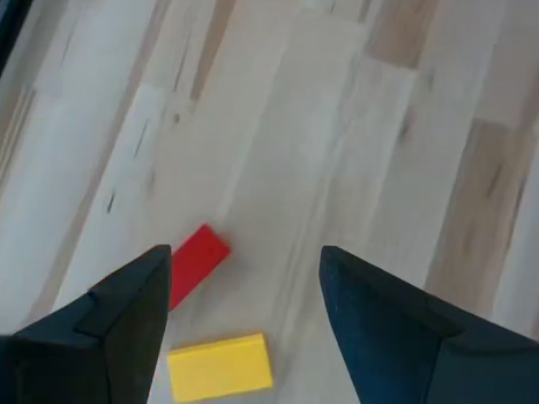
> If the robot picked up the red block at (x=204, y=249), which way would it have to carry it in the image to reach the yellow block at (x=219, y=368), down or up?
down
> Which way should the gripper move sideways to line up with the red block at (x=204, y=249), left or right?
left
